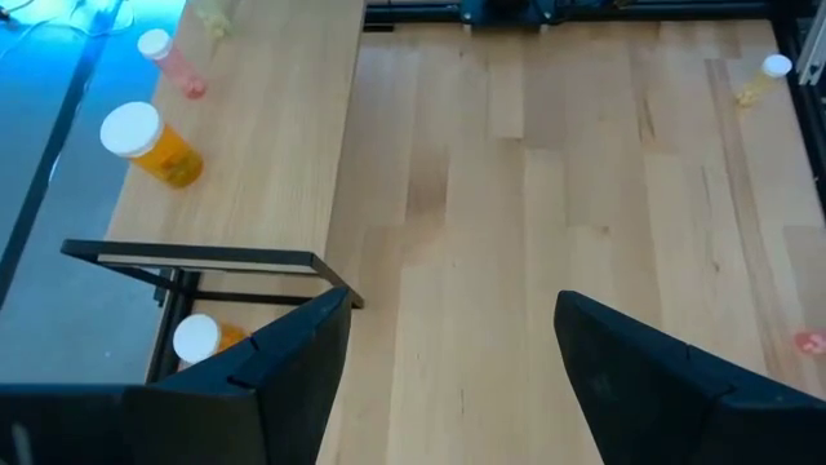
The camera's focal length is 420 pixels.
<question>Tell me the distance from the viewpoint to the pinkish bottle seen at 156,45.</question>
<answer>35.2 centimeters</answer>
<question>Tell me the distance from the viewpoint to the small orange bottle seen at 142,140.</question>
<answer>31.9 centimeters</answer>
<question>Would the small orange bottle seen at 142,140 go between two walls 7.6 centimeters apart? (yes/no)</question>
<answer>yes</answer>
<question>I'm wondering how far the pinkish bottle seen at 156,45 is from the small orange bottle seen at 142,140.</question>
<answer>9.5 centimeters</answer>
